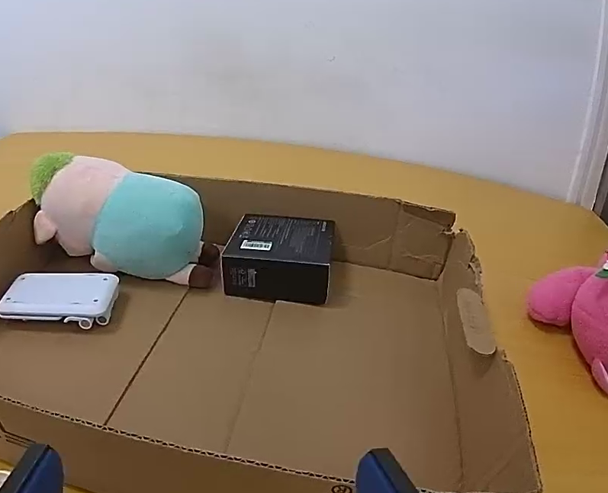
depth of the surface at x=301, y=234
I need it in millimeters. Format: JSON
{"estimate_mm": 465}
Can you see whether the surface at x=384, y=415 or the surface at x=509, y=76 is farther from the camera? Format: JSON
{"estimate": "surface at x=509, y=76"}
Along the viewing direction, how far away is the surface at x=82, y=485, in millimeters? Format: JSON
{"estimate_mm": 231}
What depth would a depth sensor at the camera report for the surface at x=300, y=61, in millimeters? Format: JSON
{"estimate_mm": 866}
